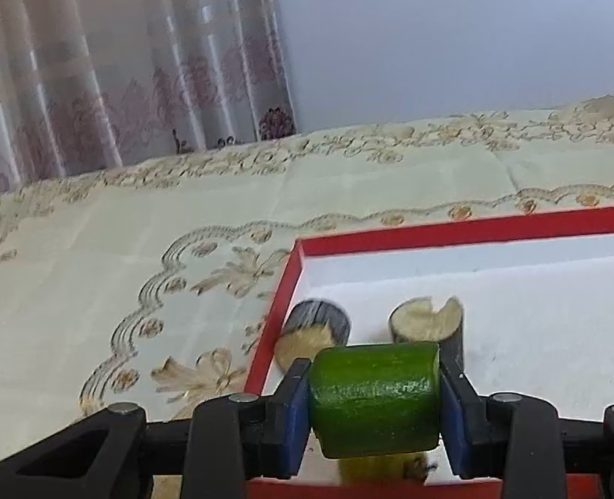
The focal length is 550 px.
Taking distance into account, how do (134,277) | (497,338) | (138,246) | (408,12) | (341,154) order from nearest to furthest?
1. (497,338)
2. (134,277)
3. (138,246)
4. (341,154)
5. (408,12)

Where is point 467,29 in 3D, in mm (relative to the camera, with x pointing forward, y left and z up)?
(1070, -334, 471)

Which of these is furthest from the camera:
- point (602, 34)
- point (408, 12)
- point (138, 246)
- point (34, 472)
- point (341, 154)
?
point (408, 12)

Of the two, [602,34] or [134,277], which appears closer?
[134,277]

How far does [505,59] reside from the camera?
1.061m

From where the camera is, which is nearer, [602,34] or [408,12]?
[602,34]

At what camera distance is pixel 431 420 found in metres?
0.124

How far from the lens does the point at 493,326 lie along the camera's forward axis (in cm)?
28.3

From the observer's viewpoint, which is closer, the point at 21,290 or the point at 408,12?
the point at 21,290

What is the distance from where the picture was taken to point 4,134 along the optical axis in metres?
0.799

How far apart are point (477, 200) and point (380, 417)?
327 mm

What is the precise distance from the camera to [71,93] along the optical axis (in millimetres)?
920

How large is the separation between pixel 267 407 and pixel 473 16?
1.134 meters

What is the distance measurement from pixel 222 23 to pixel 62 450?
123.7 cm

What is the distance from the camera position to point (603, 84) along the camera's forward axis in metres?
0.987

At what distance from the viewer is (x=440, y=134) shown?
1.900 ft

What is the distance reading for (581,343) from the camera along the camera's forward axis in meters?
0.255

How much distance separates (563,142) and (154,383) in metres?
0.439

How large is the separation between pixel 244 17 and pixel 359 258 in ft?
3.475

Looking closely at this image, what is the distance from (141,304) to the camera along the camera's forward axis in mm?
380

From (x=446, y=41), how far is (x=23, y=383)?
107.2 centimetres

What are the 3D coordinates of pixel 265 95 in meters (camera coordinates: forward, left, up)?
(1.364, 0.112, 0.390)

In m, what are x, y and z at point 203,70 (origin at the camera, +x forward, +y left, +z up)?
(1.193, 0.243, 0.403)
